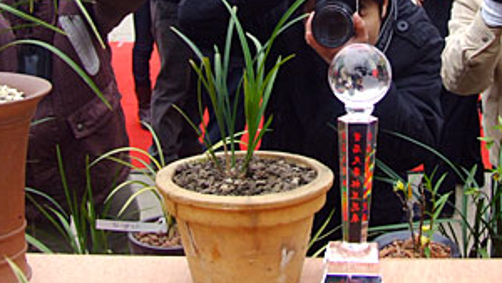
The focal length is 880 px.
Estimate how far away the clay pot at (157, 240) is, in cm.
220.1
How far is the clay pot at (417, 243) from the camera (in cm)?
209.1
